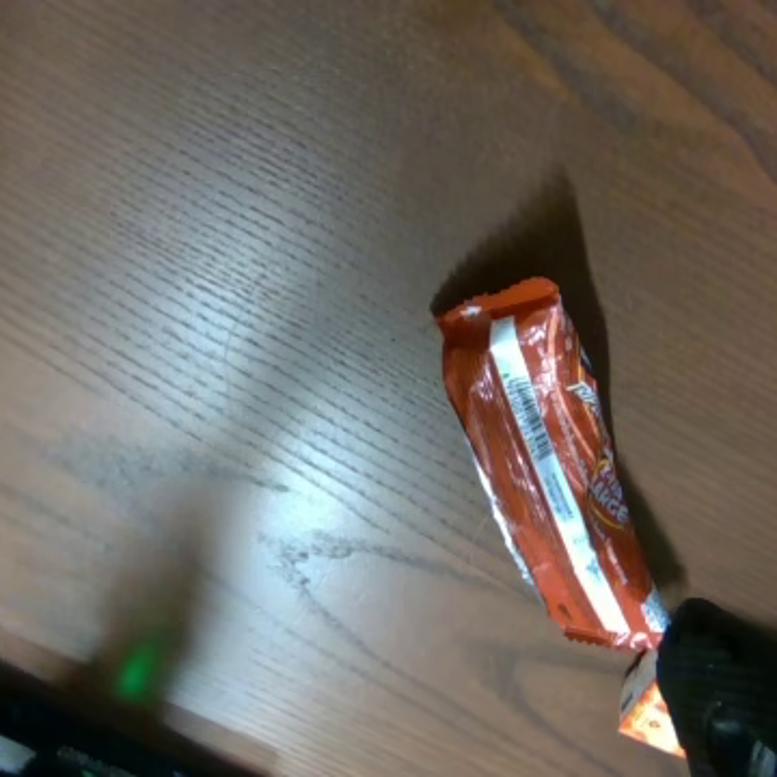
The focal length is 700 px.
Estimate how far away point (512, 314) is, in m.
0.227
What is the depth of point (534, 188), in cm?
23.3
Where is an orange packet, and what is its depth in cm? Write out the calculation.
Pixel: (516, 367)
Opposite edges: (491, 499), (614, 454)
Size in the image = sqrt((614 - 491)**2 + (499 - 454)**2) = 131 px
Physical size ~ 4.7 cm
Distance = focal length * physical size / size in the image = 700 * 4.7 / 131 = 25.1 cm
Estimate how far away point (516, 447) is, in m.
0.244
